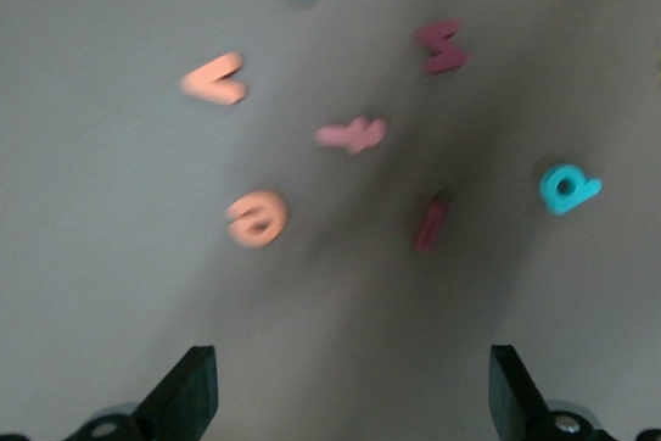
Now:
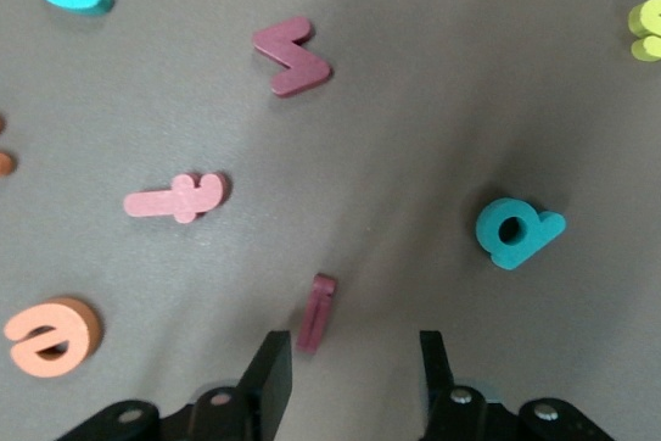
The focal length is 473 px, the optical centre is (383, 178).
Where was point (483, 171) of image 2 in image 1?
[551, 143]
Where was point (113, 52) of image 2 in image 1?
[321, 26]
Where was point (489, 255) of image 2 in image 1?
[546, 202]
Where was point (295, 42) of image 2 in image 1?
[445, 36]
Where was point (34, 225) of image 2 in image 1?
[254, 139]
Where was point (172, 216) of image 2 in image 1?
[347, 145]
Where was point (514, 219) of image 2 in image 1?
[566, 180]
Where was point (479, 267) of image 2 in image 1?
[538, 210]
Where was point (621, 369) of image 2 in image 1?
[619, 292]
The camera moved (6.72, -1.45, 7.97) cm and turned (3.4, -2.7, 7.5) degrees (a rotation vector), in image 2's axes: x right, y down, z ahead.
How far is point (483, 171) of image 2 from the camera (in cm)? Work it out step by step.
Same point in image 1: (551, 143)
Lens distortion: small
Without the rotation = (551, 143) rotated by (-3.4, 2.7, -7.5) degrees = (571, 147)
Disparity in x = 571 - 483 = 88 px
Pixels from centre = 571 - 383 = 188 px
Depth = (focal length * move right - pixels from centre * move ahead) / disparity = (473 * 6.72 - 188 * 7.97) / 88 = (3178.56 - 1498.36) / 88 = 1680.2 / 88 = 19.1 cm
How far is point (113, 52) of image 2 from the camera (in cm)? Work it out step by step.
Same point in image 1: (321, 26)
Lens distortion: small
Without the rotation = (321, 26) rotated by (-3.4, 2.7, -7.5) degrees = (327, 65)
Disparity in x = 327 - 113 = 214 px
Pixels from centre = 327 - 383 = -56 px
Depth = (focal length * move right - pixels from centre * move ahead) / disparity = (473 * 6.72 - (-56) * 7.97) / 214 = (3178.56 - (-446.32)) / 214 = 3624.88 / 214 = 16.9 cm
